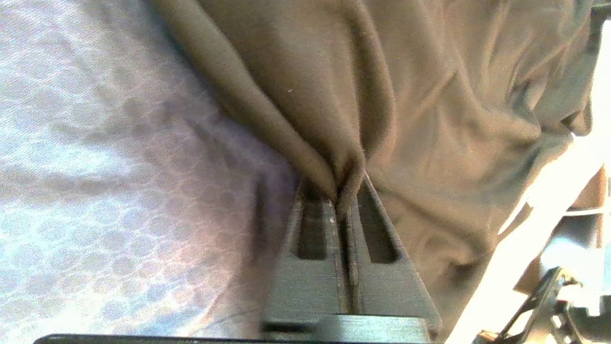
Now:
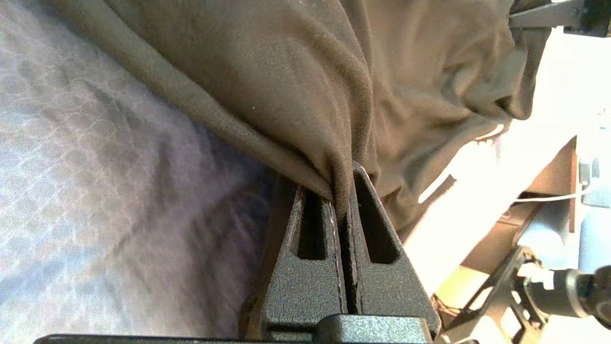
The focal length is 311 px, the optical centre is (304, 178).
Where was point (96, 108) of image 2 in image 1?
[195, 147]
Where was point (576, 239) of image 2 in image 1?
[602, 255]
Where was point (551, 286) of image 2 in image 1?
[596, 313]
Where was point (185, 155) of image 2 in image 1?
[277, 194]
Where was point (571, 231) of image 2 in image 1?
[598, 246]
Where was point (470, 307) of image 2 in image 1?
[509, 332]
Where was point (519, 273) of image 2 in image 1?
[559, 296]
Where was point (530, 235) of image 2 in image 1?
[552, 250]
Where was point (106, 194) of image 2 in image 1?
[201, 243]
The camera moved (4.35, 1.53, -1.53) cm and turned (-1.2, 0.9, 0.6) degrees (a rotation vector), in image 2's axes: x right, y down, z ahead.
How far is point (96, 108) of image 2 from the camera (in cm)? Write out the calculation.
In image 1: (195, 147)
Lens distortion: small
Without the rotation = (195, 147) rotated by (1.2, -0.9, -0.6) degrees = (189, 141)
Disparity in x = 189 - 96 = 93 px
Pixels from centre = 189 - 304 = -115 px
Depth = (focal length * move right - pixels from centre * move ahead) / disparity = (311 * 4.35 - (-115) * (-1.53)) / 93 = (1352.85 - 175.95) / 93 = 1176.9 / 93 = 12.7 cm
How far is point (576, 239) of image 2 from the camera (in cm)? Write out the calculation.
In image 1: (602, 255)
Lens distortion: small
Without the rotation = (602, 255) rotated by (1.2, -0.9, -0.6) degrees = (592, 244)
Disparity in x = 592 - 576 = 16 px
Pixels from centre = 592 - 304 = 288 px
Depth = (focal length * move right - pixels from centre * move ahead) / disparity = (311 * 4.35 - 288 * (-1.53)) / 16 = (1352.85 - (-440.64)) / 16 = 1793.49 / 16 = 112.1 cm
